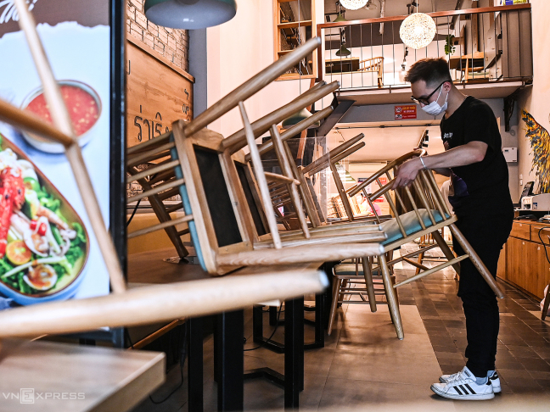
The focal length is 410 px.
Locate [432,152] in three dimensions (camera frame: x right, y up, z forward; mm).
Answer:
(5010, 1714, 12995)

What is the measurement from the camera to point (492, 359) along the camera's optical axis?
6.70ft

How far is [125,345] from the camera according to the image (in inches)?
27.2

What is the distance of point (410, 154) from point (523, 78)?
16.3 feet

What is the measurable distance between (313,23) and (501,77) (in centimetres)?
359

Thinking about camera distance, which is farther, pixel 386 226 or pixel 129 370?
pixel 386 226

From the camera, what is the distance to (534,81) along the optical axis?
625 cm

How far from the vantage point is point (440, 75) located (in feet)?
7.54

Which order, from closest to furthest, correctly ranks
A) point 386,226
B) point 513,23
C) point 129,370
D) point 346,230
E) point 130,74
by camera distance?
point 129,370 < point 346,230 < point 386,226 < point 130,74 < point 513,23

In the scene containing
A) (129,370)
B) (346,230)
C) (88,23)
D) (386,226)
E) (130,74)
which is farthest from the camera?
(130,74)

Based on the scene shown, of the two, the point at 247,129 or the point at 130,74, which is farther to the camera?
the point at 130,74

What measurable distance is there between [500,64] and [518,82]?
3.03 feet

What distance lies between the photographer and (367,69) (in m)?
11.6

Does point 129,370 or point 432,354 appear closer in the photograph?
point 129,370

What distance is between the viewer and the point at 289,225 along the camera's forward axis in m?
3.35

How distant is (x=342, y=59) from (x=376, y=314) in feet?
23.5

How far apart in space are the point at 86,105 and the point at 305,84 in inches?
296

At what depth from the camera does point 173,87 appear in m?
4.40

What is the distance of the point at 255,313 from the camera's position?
2.88m

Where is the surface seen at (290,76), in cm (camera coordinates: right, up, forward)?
(30, 246, 779)

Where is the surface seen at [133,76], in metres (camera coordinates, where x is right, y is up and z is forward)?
(-1.23, 1.12, 3.57)

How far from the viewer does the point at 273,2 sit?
8.03 meters

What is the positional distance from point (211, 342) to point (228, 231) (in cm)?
213
